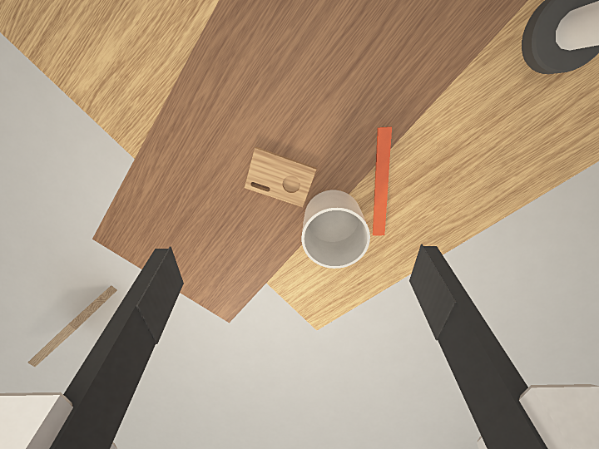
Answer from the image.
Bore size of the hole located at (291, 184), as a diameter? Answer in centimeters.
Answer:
3 cm
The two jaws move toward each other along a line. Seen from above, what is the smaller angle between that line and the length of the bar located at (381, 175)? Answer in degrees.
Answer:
87 degrees
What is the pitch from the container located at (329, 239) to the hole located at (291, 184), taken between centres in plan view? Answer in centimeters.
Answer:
9 cm
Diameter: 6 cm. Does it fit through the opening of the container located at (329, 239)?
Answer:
Yes
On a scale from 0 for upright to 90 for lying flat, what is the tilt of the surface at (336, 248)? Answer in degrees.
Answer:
1 degree
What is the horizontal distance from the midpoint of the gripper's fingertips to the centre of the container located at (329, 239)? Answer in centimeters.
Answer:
12 cm
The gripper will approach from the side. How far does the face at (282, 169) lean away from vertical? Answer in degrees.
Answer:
90 degrees
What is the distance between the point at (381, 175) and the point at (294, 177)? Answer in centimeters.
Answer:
13 cm
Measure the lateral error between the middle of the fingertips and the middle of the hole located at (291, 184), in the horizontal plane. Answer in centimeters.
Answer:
7 cm
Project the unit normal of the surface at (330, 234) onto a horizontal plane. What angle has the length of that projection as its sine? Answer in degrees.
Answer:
0 degrees
